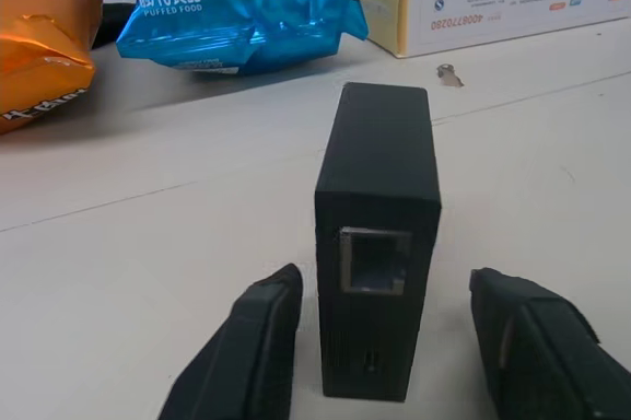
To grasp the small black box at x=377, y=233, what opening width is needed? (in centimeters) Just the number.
2.0
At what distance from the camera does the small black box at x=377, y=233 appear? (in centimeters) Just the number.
7.1
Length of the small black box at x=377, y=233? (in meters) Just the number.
0.073
